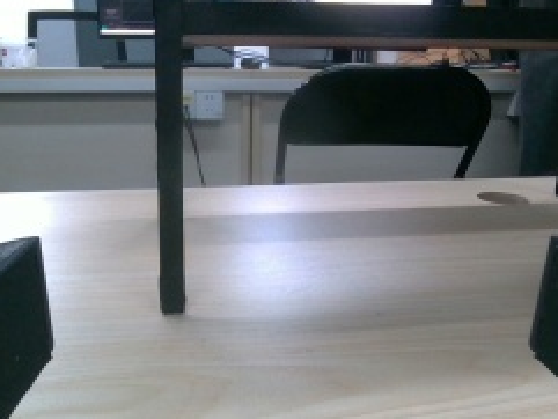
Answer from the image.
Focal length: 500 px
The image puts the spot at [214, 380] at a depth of 17.0 centimetres.
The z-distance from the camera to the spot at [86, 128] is 143.4 centimetres.
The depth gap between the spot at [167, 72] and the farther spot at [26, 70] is 117.2 centimetres.
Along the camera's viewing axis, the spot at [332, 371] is 17.9 centimetres out.
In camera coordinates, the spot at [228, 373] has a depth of 17.4 centimetres.
